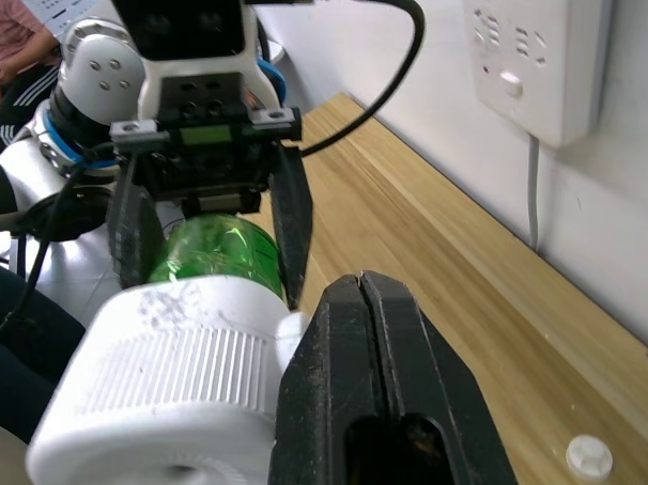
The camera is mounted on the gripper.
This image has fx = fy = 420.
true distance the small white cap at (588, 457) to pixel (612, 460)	1.4 centimeters
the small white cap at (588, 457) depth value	28.6 centimeters
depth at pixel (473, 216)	45.8 centimeters
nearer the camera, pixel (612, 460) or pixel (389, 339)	pixel (389, 339)
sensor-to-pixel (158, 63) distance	16.5 centimeters
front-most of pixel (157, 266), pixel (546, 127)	pixel (157, 266)
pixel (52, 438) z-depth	7.6 centimeters
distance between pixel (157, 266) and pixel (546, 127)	23.3 centimeters
